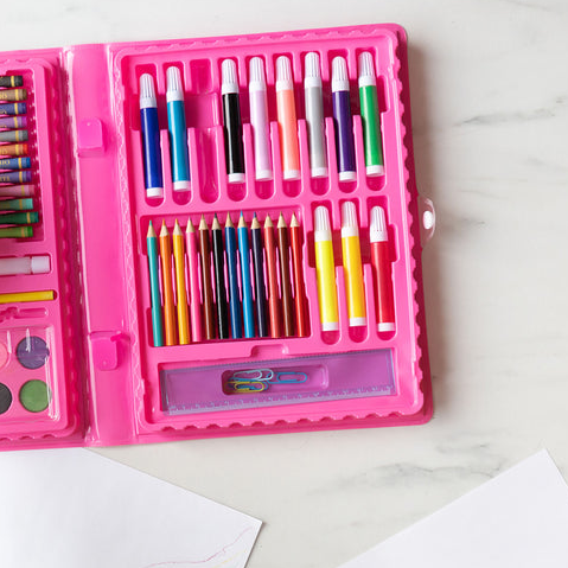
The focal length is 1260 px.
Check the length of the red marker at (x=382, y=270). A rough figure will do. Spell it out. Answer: nine centimetres
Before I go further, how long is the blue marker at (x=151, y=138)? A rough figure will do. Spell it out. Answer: nine centimetres
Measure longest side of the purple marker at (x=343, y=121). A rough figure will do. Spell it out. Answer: nine centimetres
